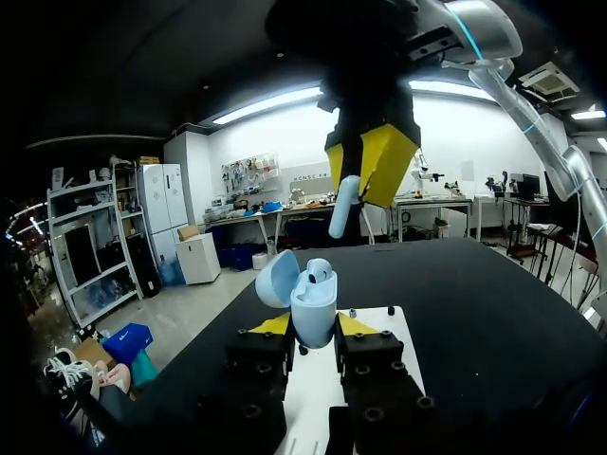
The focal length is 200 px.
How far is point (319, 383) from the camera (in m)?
0.177
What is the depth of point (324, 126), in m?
2.844
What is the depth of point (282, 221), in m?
3.071
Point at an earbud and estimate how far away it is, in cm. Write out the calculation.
Location: (319, 267)
Edge pixels: (307, 272), (331, 267)
Apparent size = √((331 − 307)² + (272 − 267)²) = 25 px
Physical size ≈ 1.4 cm
Depth = focal length × physical size ÷ apparent size = 200 × 1.4 ÷ 25 = 11.2 cm
